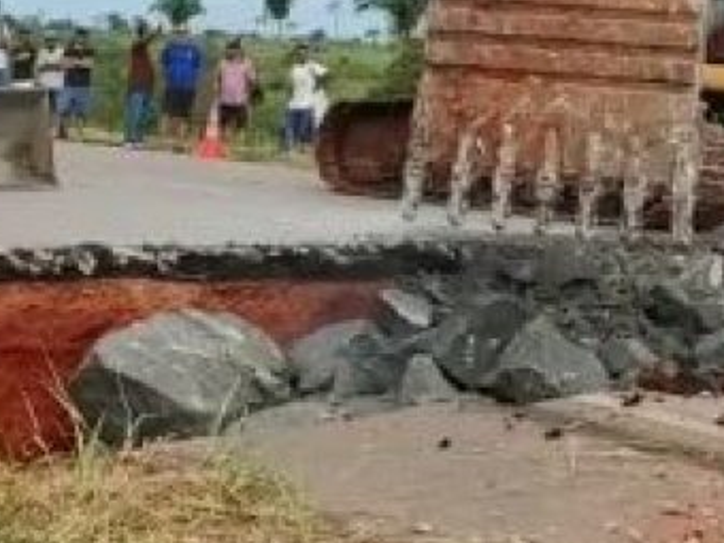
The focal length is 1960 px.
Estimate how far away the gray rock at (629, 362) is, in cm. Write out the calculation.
Opposite edges: (601, 359), (661, 360)
True span ~ 26.7 cm
Span in pixels = sqrt((661 - 601)**2 + (360 - 359)**2) = 60 px
Distance = focal length * true span / span in pixels = 1960 * 26.7 / 60 = 872.2 cm
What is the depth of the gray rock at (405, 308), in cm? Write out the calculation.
Opposite edges: (376, 311), (435, 311)
True span ~ 28.8 cm
Span in pixels = 435 - 376 = 59 px
Distance = focal length * true span / span in pixels = 1960 * 28.8 / 59 = 956.7 cm
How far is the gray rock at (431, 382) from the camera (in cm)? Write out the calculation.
Opposite edges: (396, 391), (458, 391)
True span ~ 27.3 cm
Span in pixels = 458 - 396 = 62 px
Distance = focal length * true span / span in pixels = 1960 * 27.3 / 62 = 863.0 cm
